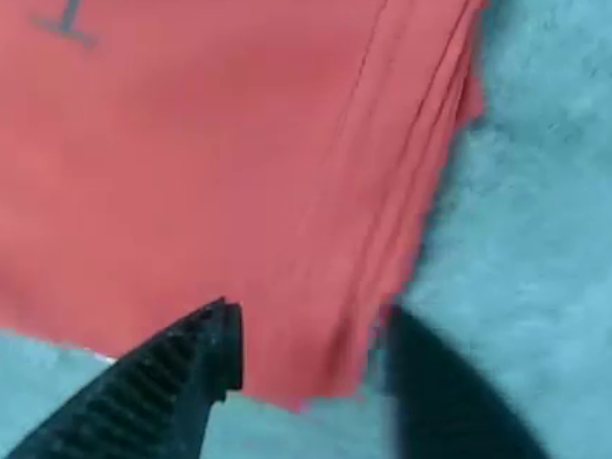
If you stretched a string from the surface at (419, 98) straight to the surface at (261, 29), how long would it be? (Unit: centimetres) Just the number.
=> 4.3
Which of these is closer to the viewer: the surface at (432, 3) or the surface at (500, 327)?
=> surface at (432, 3)
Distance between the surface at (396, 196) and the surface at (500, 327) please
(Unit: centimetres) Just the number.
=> 6.3
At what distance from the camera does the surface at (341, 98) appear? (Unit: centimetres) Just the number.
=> 16.1
